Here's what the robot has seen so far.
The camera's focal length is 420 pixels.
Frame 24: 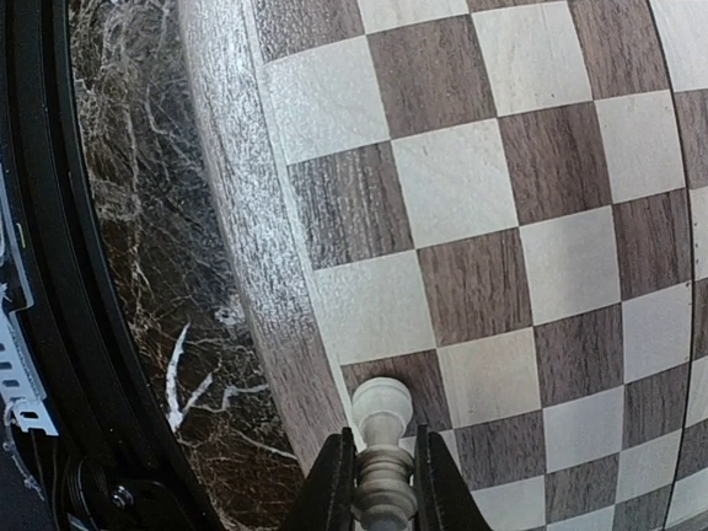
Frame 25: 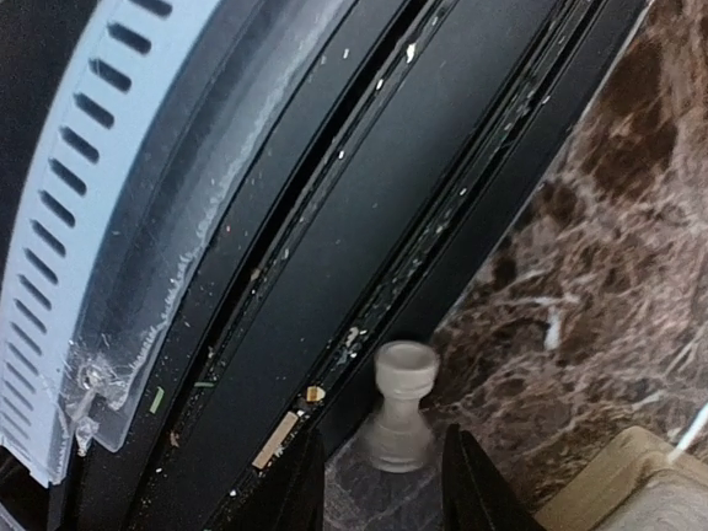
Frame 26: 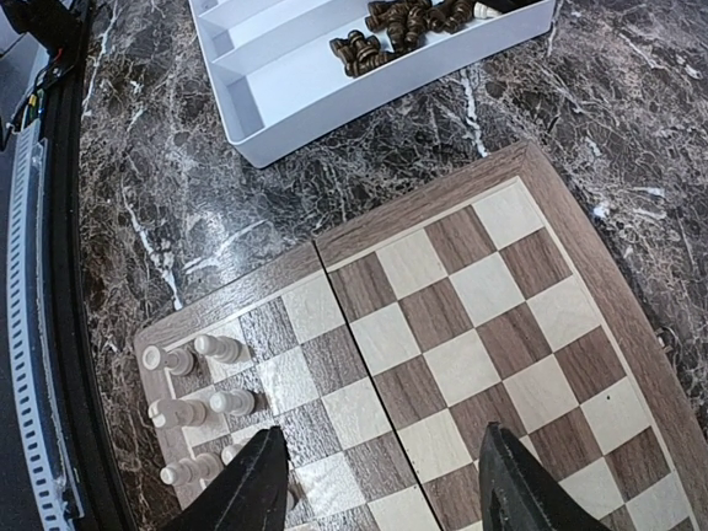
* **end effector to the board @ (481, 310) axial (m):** 0.111
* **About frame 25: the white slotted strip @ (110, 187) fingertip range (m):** 0.099
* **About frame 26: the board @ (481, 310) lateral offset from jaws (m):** right: 0.050
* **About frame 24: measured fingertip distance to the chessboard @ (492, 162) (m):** 0.080
